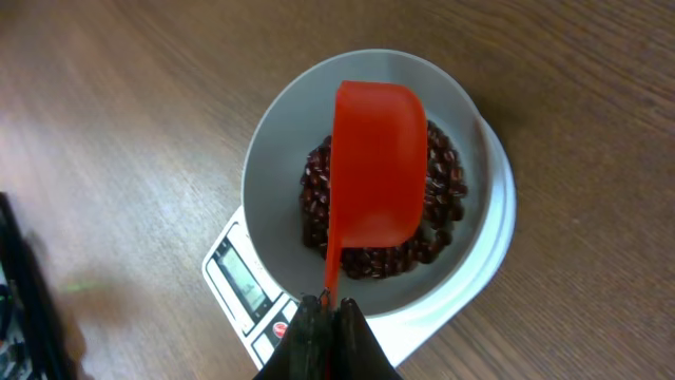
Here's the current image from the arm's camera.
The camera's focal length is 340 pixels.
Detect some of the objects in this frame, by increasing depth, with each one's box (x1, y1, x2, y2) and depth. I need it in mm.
dark red bean: [452, 205, 464, 222], 167 mm
dark red bean: [436, 229, 451, 246], 169 mm
dark red bean: [435, 134, 449, 149], 176 mm
gray bowl: [243, 50, 491, 317], 188 mm
white kitchen scale: [202, 122, 516, 369], 245 mm

